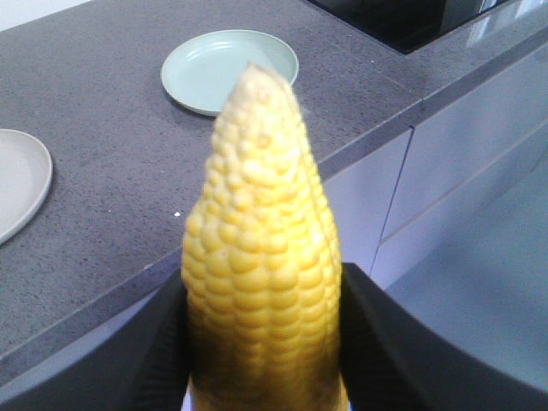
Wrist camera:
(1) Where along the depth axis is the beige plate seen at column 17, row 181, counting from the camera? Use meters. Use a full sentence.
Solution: The beige plate seen at column 17, row 181 appears at a camera distance of 0.50 m.
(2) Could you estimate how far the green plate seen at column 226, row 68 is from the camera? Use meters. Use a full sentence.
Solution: The distance between the lens and the green plate seen at column 226, row 68 is 0.64 m.
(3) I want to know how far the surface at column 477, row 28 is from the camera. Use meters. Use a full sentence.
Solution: The range from the camera to the surface at column 477, row 28 is 0.71 m.
